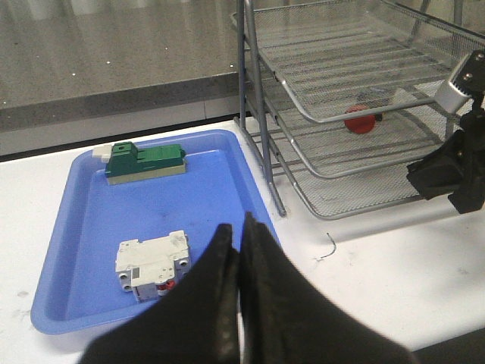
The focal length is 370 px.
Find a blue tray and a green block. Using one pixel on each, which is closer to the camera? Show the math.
Blue tray: pixel (79, 296), depth ~ 41.0 cm
Green block: pixel (130, 163), depth ~ 55.7 cm
Compare the depths: 41.0 < 55.7
Closer to the camera: blue tray
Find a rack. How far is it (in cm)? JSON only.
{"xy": [322, 58], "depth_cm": 52.6}
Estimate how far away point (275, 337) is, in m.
0.065
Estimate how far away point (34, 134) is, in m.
0.648
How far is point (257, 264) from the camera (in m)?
0.090
